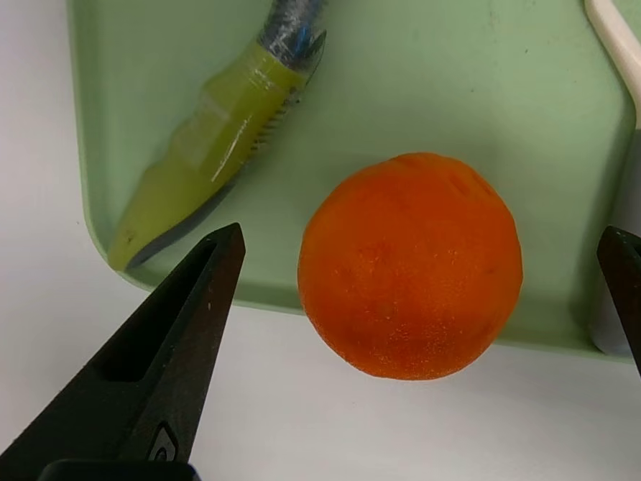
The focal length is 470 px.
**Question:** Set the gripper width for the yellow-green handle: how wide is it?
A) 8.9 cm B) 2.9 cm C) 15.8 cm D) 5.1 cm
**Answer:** B) 2.9 cm

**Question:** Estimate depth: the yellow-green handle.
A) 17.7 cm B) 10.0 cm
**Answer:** A) 17.7 cm

